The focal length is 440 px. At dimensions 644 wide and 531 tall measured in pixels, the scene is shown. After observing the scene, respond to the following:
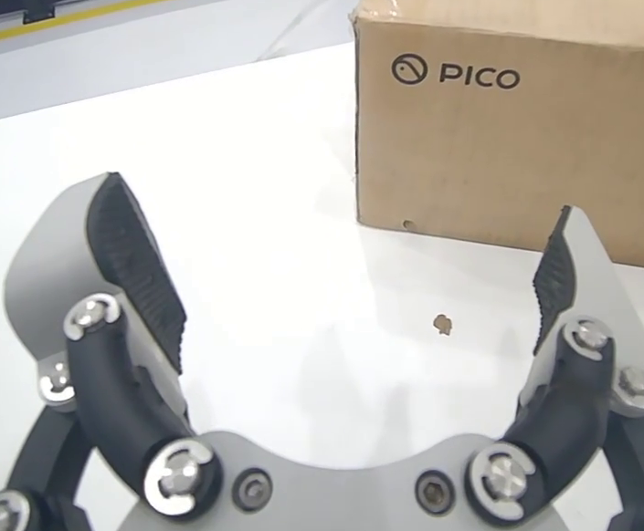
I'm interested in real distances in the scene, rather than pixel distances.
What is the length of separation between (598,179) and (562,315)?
0.19 meters

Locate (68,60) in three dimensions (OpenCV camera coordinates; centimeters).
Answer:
(-102.6, -81.3, 164.0)

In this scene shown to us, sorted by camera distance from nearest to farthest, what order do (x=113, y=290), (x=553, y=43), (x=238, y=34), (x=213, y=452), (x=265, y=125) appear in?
(x=213, y=452), (x=113, y=290), (x=553, y=43), (x=265, y=125), (x=238, y=34)

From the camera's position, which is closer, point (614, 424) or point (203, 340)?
point (614, 424)

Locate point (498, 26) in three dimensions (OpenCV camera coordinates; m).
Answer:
(0.080, -0.107, 0.178)

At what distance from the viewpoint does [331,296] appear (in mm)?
303

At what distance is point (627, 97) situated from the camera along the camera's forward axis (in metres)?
0.19

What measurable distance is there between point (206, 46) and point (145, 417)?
1.87 m

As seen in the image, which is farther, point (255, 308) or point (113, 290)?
point (255, 308)

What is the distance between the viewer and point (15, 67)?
64.33 inches

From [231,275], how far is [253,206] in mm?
63

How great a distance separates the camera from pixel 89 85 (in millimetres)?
1528

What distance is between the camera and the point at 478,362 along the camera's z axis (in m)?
0.27

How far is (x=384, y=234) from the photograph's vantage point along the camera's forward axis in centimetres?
32.8

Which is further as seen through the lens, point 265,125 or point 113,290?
point 265,125

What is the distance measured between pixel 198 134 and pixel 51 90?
5.006 feet

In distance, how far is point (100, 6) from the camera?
1893 millimetres

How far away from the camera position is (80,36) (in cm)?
174.1

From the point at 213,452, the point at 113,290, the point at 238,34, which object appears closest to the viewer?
the point at 213,452

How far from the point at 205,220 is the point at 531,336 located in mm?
245

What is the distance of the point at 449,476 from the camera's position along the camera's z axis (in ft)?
0.22

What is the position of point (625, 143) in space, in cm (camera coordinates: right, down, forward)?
(16.0, -6.3, 21.3)
